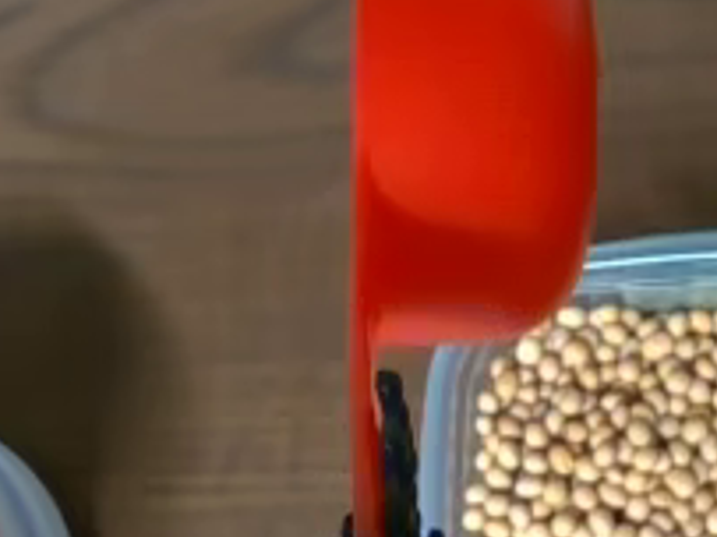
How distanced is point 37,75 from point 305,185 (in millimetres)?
135

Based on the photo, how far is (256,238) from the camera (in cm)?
41.3

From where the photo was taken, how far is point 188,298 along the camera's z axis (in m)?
0.416

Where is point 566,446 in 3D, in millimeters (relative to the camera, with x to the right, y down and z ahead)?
(53, 45, 292)

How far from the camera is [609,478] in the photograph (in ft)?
0.941

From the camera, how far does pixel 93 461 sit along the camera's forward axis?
0.410 meters

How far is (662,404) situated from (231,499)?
0.161 metres

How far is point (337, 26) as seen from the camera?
16.74 inches

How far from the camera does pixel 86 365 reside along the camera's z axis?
1.388 feet

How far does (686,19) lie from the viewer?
0.381 metres

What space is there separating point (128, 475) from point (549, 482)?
6.83 inches

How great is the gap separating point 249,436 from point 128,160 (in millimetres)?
121

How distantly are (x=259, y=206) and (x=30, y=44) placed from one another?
0.136 metres

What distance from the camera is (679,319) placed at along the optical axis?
298 mm

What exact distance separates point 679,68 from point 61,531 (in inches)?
10.22

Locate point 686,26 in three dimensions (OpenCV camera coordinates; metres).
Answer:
(0.109, -0.081, 0.380)

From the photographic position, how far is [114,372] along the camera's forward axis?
41.8 centimetres

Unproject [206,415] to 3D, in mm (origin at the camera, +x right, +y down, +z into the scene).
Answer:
(-53, 51, 401)
